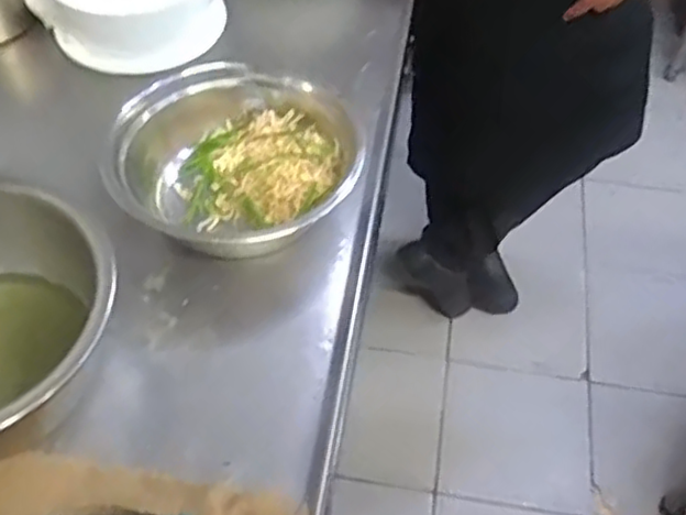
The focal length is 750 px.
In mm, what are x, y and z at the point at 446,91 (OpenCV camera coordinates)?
(181, -288, 1329)

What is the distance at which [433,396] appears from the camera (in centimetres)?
159.6

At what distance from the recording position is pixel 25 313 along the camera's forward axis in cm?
62.4

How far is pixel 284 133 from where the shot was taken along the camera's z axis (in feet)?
2.352

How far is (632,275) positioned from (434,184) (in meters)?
0.663

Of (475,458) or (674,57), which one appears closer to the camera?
(475,458)

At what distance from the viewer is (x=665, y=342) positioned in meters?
1.774

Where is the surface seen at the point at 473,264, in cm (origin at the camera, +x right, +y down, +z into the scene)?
(27.5, 1.6, 158.9)

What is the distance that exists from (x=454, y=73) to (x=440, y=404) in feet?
2.276

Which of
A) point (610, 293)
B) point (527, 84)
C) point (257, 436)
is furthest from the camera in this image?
point (610, 293)

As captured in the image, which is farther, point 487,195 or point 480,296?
point 480,296

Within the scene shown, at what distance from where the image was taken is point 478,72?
1.277 meters

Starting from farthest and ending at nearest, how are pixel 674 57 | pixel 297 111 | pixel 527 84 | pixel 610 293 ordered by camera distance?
1. pixel 674 57
2. pixel 610 293
3. pixel 527 84
4. pixel 297 111

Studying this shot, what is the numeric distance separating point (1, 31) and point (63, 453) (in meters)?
0.573

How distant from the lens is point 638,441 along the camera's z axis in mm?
1553

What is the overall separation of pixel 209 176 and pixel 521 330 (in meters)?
1.155

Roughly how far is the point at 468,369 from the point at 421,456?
223mm

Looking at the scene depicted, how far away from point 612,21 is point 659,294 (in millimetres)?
902

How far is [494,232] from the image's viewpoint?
1.536 meters

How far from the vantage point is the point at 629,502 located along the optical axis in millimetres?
1497

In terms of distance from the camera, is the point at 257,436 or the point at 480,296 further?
the point at 480,296

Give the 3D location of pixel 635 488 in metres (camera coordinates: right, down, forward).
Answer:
(0.591, 0.465, 1.505)

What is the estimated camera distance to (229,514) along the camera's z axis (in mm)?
532
